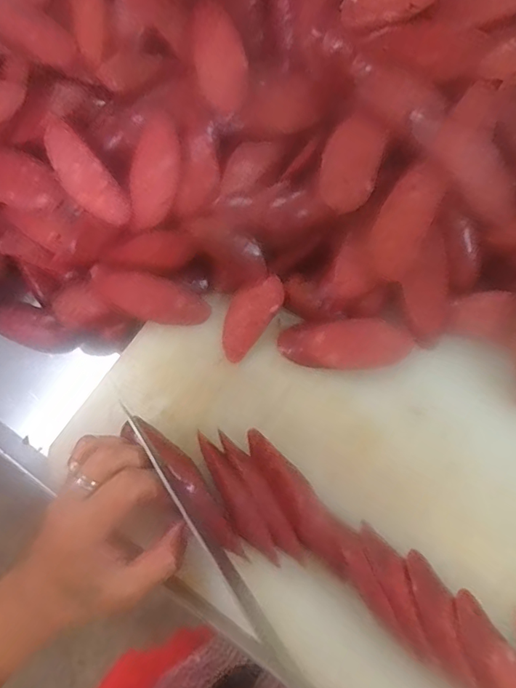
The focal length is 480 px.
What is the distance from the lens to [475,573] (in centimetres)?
31.4

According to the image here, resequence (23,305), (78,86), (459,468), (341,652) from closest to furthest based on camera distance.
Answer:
(341,652), (459,468), (78,86), (23,305)

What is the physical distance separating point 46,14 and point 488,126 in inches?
13.72

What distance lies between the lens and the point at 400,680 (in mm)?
291

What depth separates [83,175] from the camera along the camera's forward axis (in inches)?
14.71

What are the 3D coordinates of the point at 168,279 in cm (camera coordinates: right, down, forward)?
(-7.2, -5.2, 38.7)

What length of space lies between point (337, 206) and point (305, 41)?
0.120m

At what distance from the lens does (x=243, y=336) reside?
37.9 cm

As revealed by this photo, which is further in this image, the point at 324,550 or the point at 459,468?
the point at 459,468

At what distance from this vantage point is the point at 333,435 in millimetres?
358

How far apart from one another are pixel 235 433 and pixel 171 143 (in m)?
0.221

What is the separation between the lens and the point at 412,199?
0.340 meters

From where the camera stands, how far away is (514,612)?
0.300 meters

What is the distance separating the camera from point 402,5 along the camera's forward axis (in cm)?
31.5

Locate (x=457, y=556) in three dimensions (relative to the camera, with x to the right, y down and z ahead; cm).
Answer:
(13.3, 14.2, 32.0)

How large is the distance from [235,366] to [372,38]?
0.249 meters

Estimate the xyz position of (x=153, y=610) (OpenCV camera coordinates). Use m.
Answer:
(-0.244, 0.624, 1.126)

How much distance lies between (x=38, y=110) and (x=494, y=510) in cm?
44.6

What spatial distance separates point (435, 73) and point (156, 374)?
0.984 ft

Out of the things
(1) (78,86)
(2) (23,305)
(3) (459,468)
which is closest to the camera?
(3) (459,468)

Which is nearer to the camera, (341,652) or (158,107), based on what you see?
(341,652)

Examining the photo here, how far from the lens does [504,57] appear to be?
0.324m
